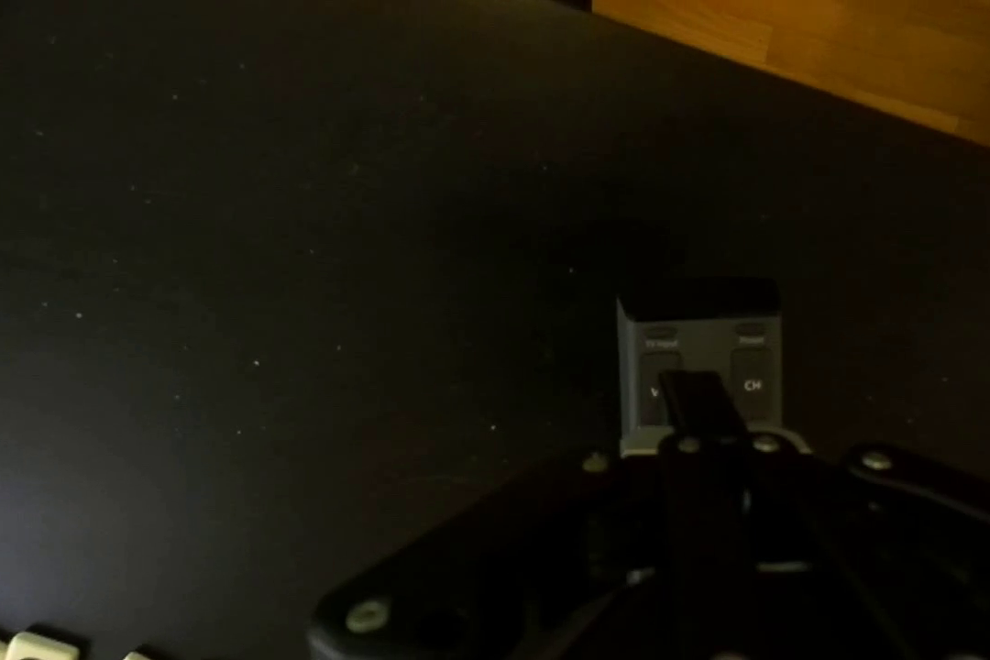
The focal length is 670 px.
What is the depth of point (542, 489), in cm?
11.3
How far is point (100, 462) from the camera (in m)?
0.206
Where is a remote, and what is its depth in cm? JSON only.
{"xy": [709, 342], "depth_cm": 19.4}
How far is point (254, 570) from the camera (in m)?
0.215
